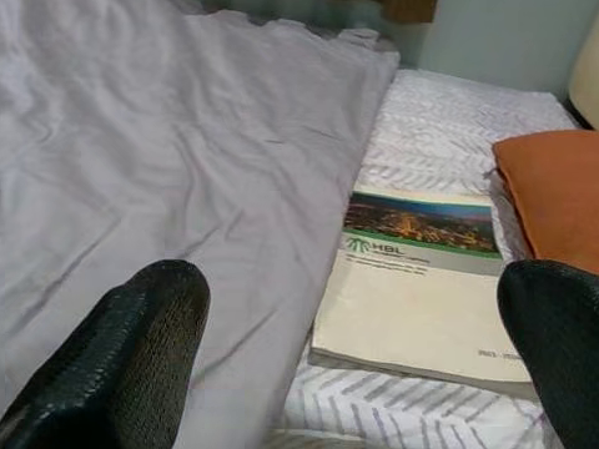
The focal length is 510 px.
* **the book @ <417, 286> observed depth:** 50 cm
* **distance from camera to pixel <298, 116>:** 76 cm
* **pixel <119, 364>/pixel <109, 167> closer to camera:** pixel <119, 364>
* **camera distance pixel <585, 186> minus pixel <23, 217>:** 10 cm
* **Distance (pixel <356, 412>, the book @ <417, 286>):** 16 cm
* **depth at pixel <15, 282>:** 41 cm
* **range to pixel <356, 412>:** 39 cm
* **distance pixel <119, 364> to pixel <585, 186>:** 57 cm
